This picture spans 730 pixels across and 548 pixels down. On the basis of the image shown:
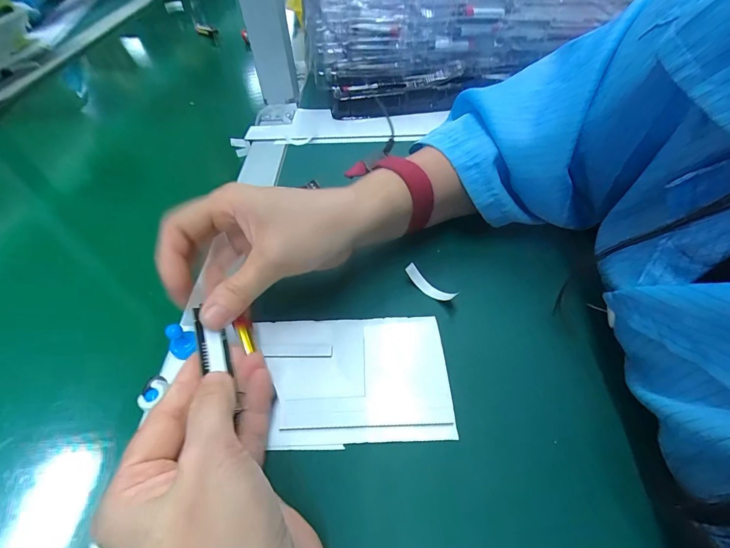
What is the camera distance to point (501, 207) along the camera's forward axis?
0.268 metres

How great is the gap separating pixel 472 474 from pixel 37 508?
0.919 meters

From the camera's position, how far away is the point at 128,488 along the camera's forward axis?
0.455 ft

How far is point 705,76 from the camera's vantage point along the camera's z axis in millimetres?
155

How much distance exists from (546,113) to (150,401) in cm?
29.6

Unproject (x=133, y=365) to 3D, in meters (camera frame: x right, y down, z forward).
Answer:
(-0.531, 0.209, 0.835)

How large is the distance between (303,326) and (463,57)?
1.259ft

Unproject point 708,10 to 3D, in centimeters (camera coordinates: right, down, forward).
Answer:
(14.2, -10.9, 15.1)

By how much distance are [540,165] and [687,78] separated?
0.089 metres

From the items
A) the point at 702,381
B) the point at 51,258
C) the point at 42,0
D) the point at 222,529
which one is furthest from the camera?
the point at 42,0

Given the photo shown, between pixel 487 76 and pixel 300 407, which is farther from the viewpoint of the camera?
pixel 487 76

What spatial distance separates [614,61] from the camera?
0.698 feet

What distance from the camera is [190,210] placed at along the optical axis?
0.208 m

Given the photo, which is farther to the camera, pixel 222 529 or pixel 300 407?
pixel 300 407

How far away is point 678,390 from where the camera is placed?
0.170m

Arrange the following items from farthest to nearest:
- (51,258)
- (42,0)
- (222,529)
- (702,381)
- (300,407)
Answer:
(42,0), (51,258), (300,407), (702,381), (222,529)

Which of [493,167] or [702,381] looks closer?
[702,381]

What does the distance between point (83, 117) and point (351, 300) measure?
85.2cm

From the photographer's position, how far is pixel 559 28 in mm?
425

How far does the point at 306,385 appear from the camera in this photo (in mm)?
221

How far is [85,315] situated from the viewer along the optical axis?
742 millimetres

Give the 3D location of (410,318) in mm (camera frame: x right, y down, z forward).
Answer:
(31, 30, 250)

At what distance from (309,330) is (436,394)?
0.092 meters
